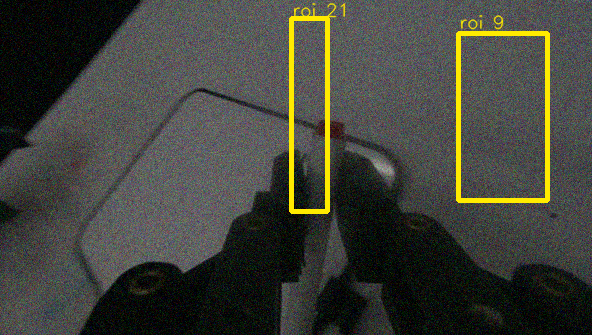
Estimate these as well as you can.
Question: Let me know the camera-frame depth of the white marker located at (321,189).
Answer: It's about 9.7 cm away.

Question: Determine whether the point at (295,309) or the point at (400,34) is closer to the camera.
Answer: The point at (295,309) is closer.

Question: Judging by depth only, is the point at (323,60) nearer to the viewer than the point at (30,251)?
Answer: yes

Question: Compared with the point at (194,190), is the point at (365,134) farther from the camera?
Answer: no

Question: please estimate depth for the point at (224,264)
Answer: It's 6.0 cm away.

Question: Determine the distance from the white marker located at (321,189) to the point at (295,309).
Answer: It's about 4.2 cm.

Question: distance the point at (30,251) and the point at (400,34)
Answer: My estimate is 33.1 cm.

